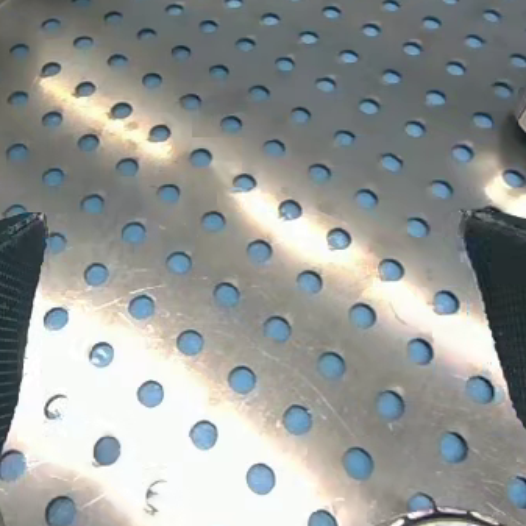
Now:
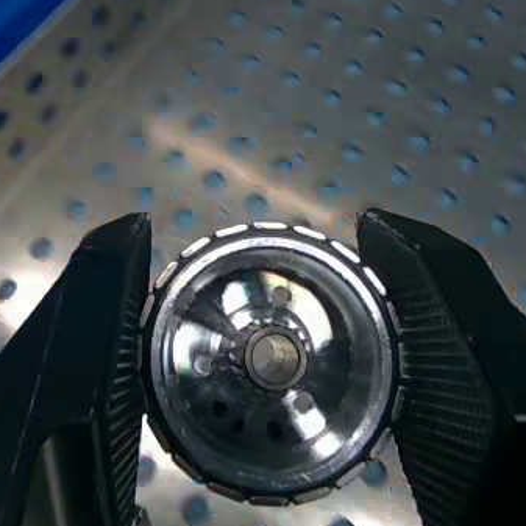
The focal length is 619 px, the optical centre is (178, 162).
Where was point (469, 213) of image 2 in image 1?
[331, 90]
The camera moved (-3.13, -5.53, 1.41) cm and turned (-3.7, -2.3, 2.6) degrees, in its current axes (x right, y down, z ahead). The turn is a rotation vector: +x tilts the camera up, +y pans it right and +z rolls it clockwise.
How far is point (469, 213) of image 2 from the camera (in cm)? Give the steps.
Same point in image 1: (331, 90)
Lens distortion: small
Corrected for the turn = (331, 90) rotated by (3.7, 2.3, -2.6) degrees = (355, 41)
Shift in y = 41 - 213 = -172 px
Pixels from centre = 41 - 162 = -121 px
Depth = (focal length * move down - pixels from centre * move ahead) / shift = (619 * (-5.53) - (-121) * 1.41) / (-172) = (-3423.07 - (-170.61)) / (-172) = -3252.46 / (-172) = 18.9 cm
